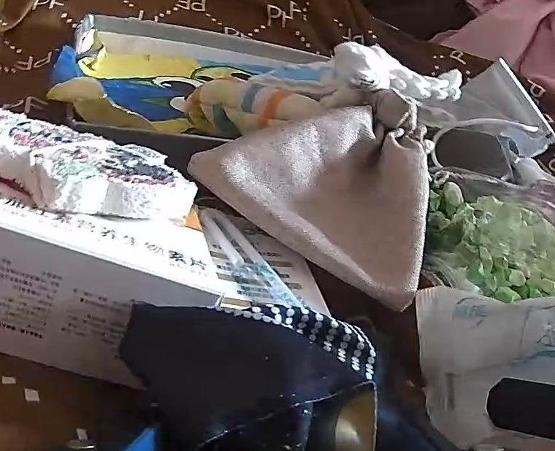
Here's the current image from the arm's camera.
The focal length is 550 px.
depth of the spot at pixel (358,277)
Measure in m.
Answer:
about 0.222 m
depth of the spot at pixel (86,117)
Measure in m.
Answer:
about 0.265 m
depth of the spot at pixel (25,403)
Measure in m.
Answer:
about 0.132 m
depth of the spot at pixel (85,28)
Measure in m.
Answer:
about 0.417 m
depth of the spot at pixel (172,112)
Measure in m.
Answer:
about 0.389 m
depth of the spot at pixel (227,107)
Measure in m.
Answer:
about 0.329 m
